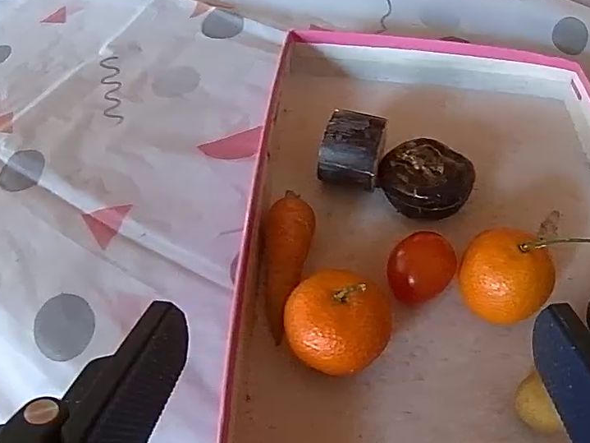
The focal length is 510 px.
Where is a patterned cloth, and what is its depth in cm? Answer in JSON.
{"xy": [27, 119], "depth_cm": 26.2}
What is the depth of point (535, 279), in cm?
18.8
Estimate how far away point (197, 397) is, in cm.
17.4
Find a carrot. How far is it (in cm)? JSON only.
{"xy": [287, 223], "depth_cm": 20.7}
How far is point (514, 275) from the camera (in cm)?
18.7
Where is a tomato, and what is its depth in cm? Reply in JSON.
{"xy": [419, 268], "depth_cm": 19.7}
